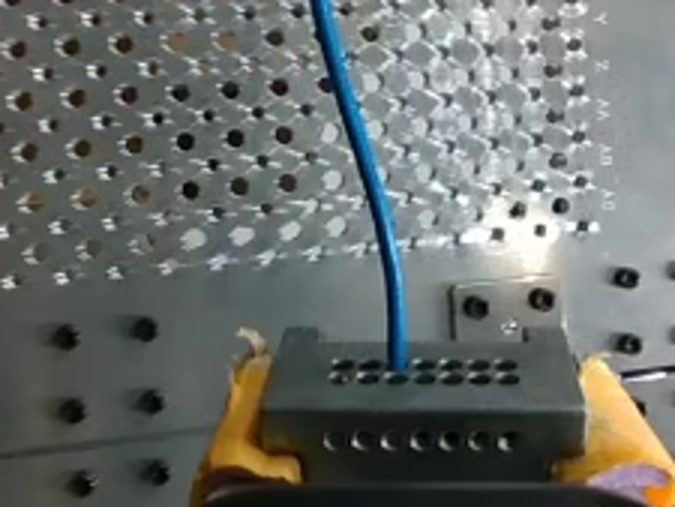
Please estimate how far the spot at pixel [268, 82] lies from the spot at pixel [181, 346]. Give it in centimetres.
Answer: About 11.5 cm.
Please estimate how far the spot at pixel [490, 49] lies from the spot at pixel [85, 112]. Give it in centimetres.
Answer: About 17.0 cm.
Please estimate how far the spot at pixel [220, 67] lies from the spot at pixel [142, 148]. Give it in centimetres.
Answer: About 4.6 cm.
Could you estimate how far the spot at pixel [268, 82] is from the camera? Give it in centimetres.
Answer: About 37.7 cm.
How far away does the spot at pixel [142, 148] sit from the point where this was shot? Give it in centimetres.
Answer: About 37.3 cm.
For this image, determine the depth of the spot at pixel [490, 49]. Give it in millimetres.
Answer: About 388 mm.
